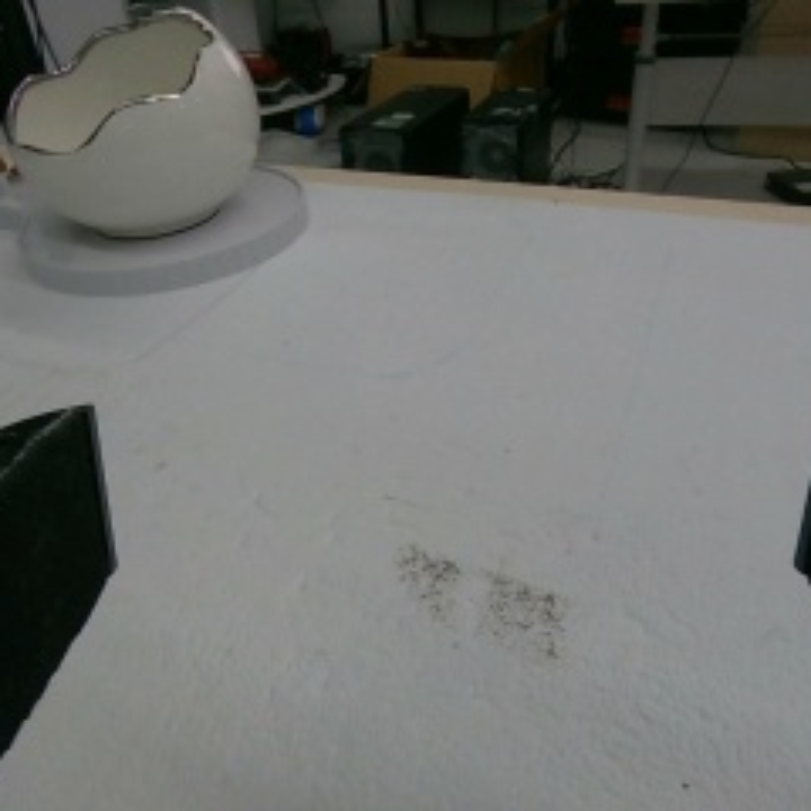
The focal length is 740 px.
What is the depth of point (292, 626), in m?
0.203
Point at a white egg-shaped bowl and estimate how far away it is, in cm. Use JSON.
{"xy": [133, 126], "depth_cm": 34.5}
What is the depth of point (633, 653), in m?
0.188
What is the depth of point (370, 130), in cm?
163.3
